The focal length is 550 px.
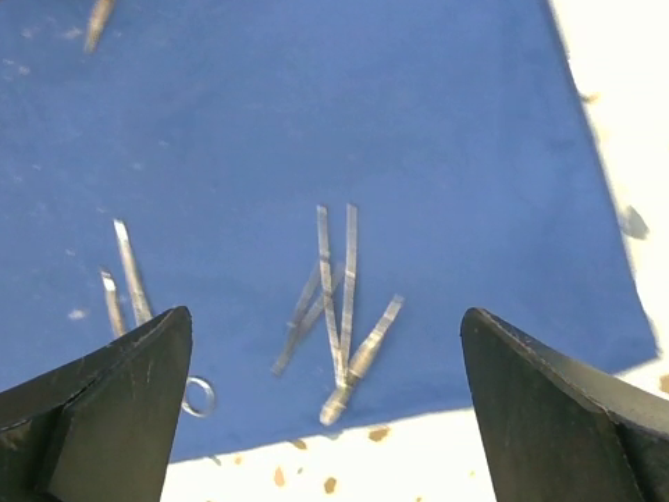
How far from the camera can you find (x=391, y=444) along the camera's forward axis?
0.378m

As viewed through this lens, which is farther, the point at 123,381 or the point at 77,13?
the point at 77,13

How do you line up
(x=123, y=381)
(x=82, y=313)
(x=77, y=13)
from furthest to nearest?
1. (x=82, y=313)
2. (x=77, y=13)
3. (x=123, y=381)

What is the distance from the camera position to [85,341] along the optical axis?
1.407 ft

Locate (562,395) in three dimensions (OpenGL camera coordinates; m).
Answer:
(0.036, -0.023, -0.086)

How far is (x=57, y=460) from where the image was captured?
0.077 m

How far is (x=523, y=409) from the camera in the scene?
0.102m

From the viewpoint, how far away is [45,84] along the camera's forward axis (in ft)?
1.335

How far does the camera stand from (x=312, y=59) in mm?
351

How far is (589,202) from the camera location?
30.7 centimetres

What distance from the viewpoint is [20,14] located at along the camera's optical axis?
0.404 metres

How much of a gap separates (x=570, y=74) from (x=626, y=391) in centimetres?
26.2

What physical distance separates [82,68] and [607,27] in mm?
349

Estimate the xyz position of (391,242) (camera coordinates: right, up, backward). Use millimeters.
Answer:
(36, 5, -352)

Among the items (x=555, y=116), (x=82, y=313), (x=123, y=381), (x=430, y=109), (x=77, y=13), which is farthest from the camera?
(x=82, y=313)

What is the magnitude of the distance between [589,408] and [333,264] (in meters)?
0.287

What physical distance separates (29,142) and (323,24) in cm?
24.6

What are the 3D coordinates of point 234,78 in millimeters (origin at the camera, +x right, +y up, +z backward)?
(-67, 115, -367)

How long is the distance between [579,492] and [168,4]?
387 mm

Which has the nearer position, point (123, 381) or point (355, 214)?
point (123, 381)

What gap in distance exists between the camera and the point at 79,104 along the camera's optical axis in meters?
0.401

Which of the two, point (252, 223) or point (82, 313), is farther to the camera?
point (82, 313)

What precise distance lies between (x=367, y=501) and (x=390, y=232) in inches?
7.67
